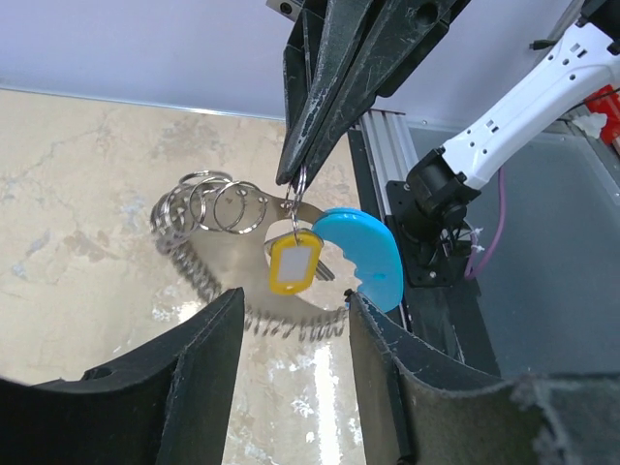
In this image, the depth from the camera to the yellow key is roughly 163 mm.
